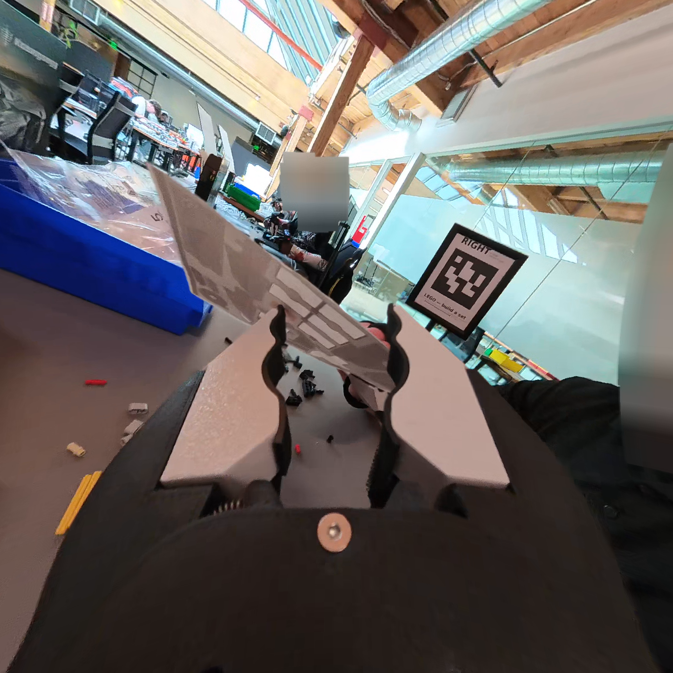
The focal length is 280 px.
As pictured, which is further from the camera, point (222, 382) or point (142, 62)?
point (142, 62)

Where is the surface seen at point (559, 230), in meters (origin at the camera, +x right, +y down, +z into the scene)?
(1.543, -0.736, 1.953)

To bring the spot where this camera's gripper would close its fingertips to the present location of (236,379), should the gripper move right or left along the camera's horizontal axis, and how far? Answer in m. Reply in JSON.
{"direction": "left", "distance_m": 0.031}

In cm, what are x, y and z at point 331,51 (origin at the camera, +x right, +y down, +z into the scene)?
(-8.0, -449.7, 445.9)

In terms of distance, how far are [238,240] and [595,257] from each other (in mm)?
2297

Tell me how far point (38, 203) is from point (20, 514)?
1.037 ft

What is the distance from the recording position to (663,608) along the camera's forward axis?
0.26 metres

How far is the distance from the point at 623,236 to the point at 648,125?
673mm

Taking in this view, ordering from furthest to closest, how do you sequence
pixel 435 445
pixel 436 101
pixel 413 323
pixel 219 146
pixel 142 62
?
pixel 142 62
pixel 436 101
pixel 219 146
pixel 413 323
pixel 435 445

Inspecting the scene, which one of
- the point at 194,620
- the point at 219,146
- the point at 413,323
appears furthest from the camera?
the point at 219,146

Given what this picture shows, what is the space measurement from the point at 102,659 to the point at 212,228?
123 mm

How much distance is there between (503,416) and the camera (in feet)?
0.25

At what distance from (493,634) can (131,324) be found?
45.5cm

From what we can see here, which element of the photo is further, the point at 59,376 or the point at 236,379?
the point at 59,376

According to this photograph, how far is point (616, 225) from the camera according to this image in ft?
5.47

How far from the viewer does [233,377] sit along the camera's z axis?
3.46 inches

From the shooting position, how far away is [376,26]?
3.13 meters

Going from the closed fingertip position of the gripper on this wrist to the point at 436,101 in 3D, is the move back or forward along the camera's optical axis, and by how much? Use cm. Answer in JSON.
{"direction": "forward", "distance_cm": 345.0}

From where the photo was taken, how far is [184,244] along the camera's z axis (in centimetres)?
13.5

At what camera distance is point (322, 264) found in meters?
2.10

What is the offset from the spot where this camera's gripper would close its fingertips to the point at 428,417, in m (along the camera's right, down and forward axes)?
(0.024, 0.037, -0.077)

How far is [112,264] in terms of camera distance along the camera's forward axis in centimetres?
34.9

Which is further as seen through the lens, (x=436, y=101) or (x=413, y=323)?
(x=436, y=101)

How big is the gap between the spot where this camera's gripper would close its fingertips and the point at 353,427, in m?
0.34

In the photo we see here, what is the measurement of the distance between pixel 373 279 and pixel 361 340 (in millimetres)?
4234

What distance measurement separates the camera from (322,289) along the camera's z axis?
7.383 ft

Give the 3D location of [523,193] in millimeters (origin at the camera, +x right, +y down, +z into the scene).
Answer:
(1578, -1209, 2383)
